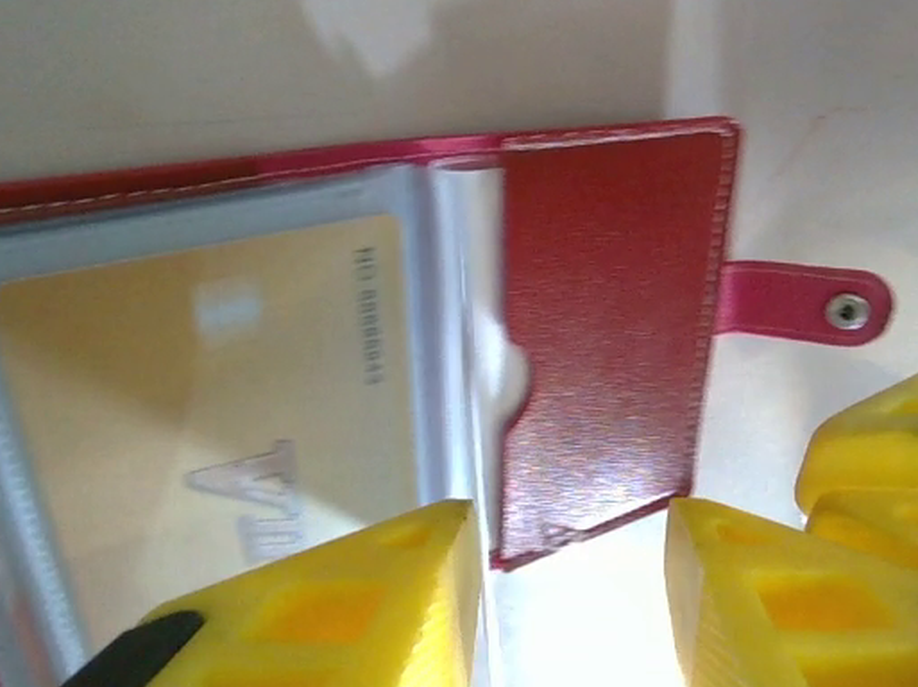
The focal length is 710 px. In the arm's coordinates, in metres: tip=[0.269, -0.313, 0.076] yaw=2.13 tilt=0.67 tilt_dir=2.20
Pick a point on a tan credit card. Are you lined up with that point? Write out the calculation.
Tan credit card: at (221, 401)
Going straight down, the gripper lands at: (416, 392)
Error right in the picture: about -0.031 m
Error up in the picture: about 0.011 m
Picture right, in the arm's axes = (cos(yaw), sin(yaw)) = (cos(2.13), sin(2.13)) = (-0.531, 0.848)
Picture up, in the arm's axes = (-sin(yaw), cos(yaw)) = (-0.848, -0.531)
Move = error right * picture right + error up * picture up = -0.031 * (-0.531, 0.848) + 0.011 * (-0.848, -0.531) = (0.007, -0.032) m
Goal = tip + move = (0.269, -0.313) + (0.007, -0.032) = (0.276, -0.345) m
Length of the move = sqrt(0.007^2 + (-0.032)^2) = 0.033 m
Lined up (within 0.02 m)? 0.033 >= 0.02, so no
